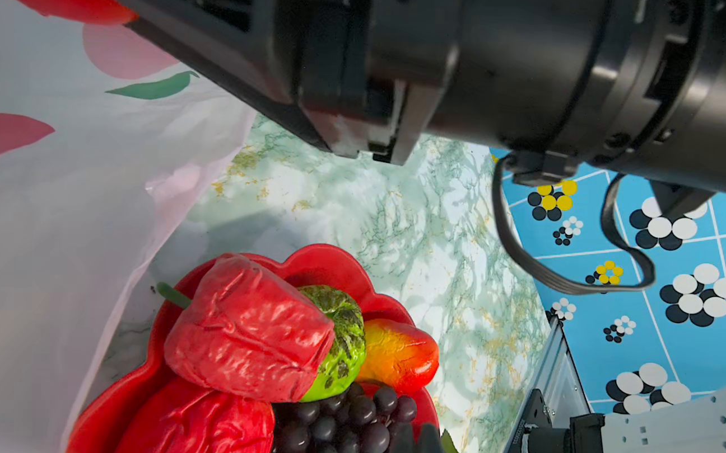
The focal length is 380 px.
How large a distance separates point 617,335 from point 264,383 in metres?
0.755

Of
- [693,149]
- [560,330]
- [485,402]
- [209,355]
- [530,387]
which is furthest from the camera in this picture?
[560,330]

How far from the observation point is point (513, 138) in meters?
0.089

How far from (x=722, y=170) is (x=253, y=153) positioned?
29.6 cm

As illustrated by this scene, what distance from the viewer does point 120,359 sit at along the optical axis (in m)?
0.226

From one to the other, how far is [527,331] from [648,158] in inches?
24.37

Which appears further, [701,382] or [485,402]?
[701,382]

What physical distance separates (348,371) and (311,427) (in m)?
0.051

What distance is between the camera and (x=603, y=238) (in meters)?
0.658

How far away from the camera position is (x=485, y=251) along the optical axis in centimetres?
58.2

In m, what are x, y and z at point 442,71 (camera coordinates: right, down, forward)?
(0.013, -0.023, 0.059)

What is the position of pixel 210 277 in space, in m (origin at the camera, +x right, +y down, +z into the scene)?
(-0.068, 0.022, 0.184)

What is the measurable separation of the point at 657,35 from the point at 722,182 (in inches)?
1.79

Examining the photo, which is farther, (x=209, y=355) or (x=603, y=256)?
(x=603, y=256)

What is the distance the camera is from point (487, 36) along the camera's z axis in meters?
0.076

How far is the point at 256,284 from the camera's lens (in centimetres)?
18.2

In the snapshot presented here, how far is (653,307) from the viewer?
0.633 metres

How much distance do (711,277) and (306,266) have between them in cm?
70.3

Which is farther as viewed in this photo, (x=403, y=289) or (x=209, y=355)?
(x=403, y=289)

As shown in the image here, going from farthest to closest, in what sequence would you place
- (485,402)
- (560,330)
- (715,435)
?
1. (560,330)
2. (485,402)
3. (715,435)

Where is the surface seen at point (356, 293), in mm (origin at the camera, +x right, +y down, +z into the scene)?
(-2, 50, 306)

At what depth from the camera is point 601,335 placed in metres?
0.702

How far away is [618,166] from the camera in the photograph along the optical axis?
0.090m
